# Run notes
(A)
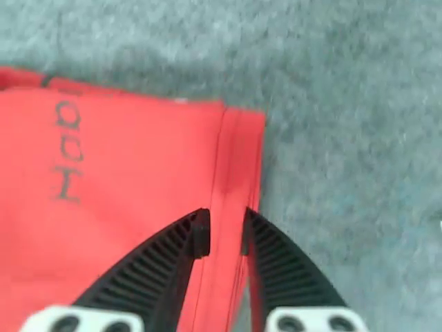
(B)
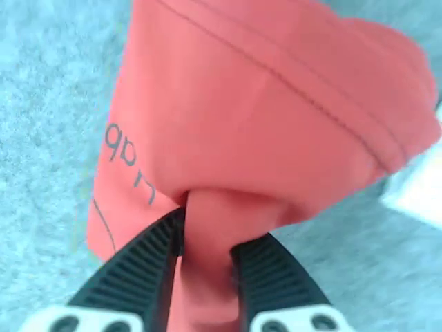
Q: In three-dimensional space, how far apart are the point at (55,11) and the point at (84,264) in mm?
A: 170 millimetres
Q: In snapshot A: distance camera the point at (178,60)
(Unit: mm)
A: 161 millimetres
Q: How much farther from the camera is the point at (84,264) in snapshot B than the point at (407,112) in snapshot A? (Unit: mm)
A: 62 millimetres
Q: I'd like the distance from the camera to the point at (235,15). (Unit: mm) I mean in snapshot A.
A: 156 millimetres
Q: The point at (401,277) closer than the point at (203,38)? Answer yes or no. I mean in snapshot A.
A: No
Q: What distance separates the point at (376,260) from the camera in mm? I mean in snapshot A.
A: 184 millimetres
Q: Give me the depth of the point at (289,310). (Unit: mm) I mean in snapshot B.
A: 80 millimetres
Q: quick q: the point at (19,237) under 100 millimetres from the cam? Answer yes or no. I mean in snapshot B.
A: No
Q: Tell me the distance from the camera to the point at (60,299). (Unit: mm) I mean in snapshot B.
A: 235 millimetres
